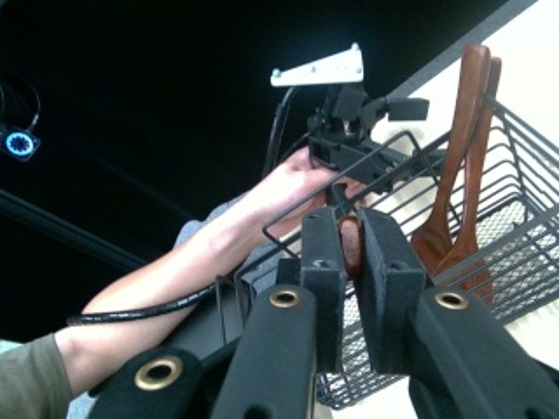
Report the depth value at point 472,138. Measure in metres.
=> 0.216 m.
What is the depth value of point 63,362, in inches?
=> 16.0 in.
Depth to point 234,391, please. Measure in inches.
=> 2.0 in.
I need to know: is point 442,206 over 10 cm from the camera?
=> Yes.
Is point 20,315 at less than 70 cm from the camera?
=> No.
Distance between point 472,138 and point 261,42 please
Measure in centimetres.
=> 86.2 cm.
